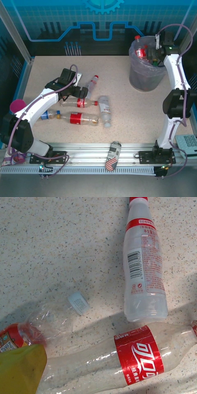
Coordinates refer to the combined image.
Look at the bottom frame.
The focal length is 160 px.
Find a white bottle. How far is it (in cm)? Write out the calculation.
Pixel: (143, 266)
Edges: (123, 260), (162, 260)
Size in the image = 162 - 123 = 39 px
Physical size ≈ 5.2 cm
Distance = focal length · physical size / size in the image = 160 · 5.2 / 39 = 21.3 cm
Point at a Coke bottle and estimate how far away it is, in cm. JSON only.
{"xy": [138, 359], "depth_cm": 17.4}
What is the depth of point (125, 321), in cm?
24.3
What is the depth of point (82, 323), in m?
0.243
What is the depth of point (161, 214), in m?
0.274
